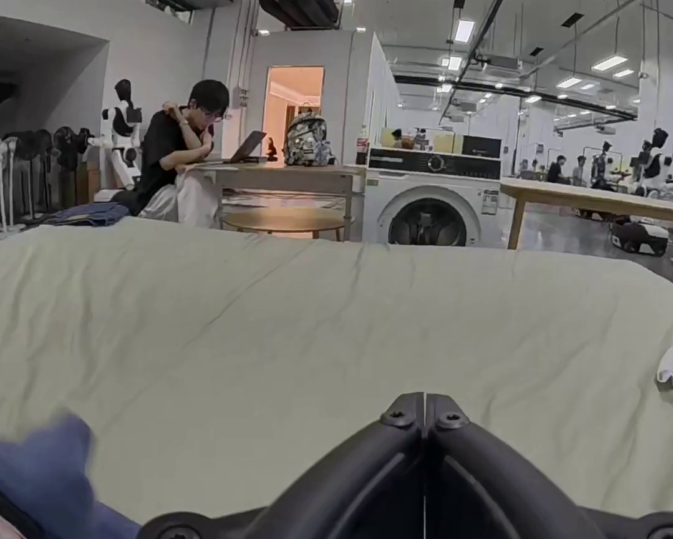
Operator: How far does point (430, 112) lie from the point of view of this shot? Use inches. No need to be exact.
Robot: 303 in.
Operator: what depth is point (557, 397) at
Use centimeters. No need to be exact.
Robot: 34 cm.
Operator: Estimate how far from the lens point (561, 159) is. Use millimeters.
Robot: 6320 mm.
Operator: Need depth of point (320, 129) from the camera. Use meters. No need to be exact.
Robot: 1.73 m.
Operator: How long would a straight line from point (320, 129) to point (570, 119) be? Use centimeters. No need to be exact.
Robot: 748 cm.
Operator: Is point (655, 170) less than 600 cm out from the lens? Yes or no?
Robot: Yes.
